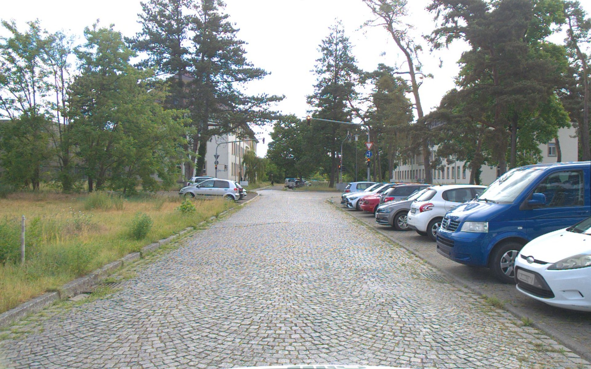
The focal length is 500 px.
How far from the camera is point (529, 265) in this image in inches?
256

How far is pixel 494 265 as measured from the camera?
324 inches

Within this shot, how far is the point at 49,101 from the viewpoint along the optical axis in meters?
28.9

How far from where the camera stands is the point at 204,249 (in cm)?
1096

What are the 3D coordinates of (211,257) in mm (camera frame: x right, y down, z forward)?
(-1746, 1421, 9754)

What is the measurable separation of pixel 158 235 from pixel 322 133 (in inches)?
2387

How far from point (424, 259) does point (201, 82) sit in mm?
40236

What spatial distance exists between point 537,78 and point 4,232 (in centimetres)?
3181

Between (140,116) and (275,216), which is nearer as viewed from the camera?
(275,216)

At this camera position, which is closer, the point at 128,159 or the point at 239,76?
the point at 128,159

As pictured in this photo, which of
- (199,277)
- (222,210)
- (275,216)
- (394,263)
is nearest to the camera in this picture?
(199,277)

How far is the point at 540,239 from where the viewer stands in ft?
22.9

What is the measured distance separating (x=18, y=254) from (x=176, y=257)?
9.05 feet

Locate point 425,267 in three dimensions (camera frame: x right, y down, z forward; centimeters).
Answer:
(241, 157, 958)

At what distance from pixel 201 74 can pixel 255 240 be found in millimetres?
37719

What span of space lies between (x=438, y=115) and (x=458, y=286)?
25586 millimetres

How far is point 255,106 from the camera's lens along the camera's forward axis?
5216 cm

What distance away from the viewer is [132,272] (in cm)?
854

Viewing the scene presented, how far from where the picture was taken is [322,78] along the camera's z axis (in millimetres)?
72860

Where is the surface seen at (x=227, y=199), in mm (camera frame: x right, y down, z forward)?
(-4183, 959, 28340)

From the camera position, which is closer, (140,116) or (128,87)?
(140,116)

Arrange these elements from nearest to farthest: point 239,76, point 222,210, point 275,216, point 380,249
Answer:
point 380,249 → point 275,216 → point 222,210 → point 239,76

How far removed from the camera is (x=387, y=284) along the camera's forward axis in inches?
302
